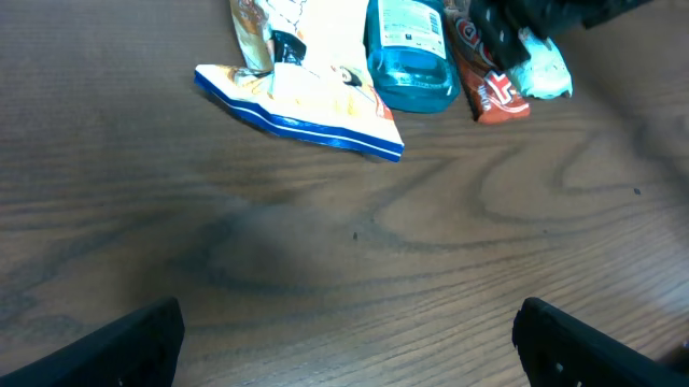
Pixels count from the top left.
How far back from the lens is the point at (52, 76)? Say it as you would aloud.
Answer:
Two hundred twenty-one millimetres
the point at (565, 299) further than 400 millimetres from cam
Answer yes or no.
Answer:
No
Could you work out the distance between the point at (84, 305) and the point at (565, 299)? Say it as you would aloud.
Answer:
Three hundred twenty-two millimetres
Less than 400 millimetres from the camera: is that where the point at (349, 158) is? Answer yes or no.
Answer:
Yes
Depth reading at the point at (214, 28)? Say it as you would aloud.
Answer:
Two hundred seventy-one millimetres
